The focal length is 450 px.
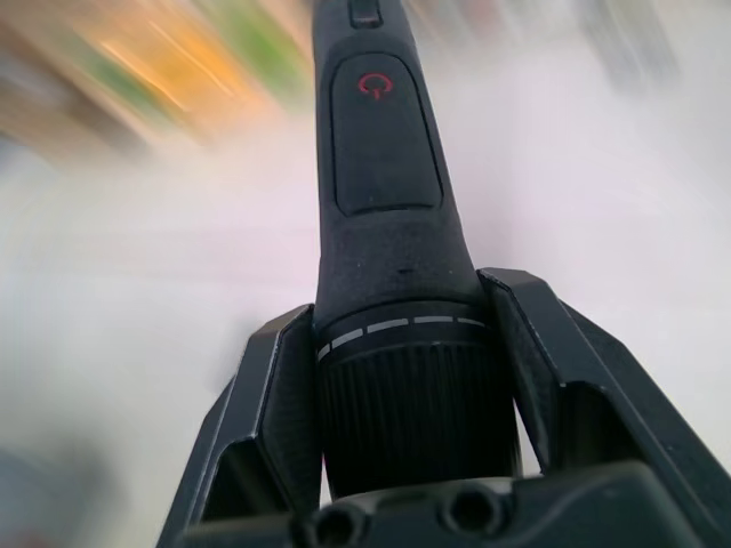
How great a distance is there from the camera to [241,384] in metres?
0.07

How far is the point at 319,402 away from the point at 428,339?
0.077ft

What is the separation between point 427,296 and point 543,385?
0.02 metres

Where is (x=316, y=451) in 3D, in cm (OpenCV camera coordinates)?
(-0.8, 3.2, 7.7)

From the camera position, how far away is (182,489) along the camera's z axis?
59 mm

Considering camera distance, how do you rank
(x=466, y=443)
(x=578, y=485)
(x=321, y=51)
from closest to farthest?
(x=578, y=485)
(x=466, y=443)
(x=321, y=51)

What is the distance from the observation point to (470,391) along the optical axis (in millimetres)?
74

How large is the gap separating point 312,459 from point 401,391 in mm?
19

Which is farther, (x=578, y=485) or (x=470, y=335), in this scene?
(x=470, y=335)

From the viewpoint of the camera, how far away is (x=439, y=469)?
70 mm

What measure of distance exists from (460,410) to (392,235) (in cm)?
3.4

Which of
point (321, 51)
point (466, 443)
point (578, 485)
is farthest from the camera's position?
point (321, 51)

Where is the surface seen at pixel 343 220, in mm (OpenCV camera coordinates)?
(-5, -10, 91)

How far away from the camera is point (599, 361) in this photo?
2.43 inches

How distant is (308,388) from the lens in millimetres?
80

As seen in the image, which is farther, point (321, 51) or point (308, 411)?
point (321, 51)

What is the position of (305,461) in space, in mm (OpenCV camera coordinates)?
(-10, 31, 72)

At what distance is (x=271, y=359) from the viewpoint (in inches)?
2.88

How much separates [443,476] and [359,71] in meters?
0.09

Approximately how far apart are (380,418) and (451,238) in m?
0.04

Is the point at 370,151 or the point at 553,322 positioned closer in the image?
the point at 553,322

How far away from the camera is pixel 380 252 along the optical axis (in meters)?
0.09

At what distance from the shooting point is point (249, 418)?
0.06m
